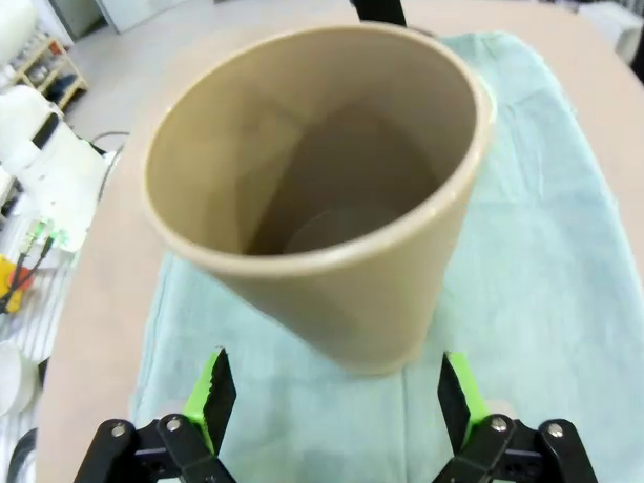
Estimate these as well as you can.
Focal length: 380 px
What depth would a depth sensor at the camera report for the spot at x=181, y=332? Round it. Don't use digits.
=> twenty-three centimetres
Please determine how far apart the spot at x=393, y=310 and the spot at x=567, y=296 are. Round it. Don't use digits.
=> sixteen centimetres
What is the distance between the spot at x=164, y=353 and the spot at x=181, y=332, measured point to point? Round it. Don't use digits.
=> two centimetres
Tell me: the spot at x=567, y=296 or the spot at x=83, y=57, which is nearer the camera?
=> the spot at x=567, y=296
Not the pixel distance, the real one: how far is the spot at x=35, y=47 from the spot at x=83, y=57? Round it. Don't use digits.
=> one hundred twenty-four centimetres
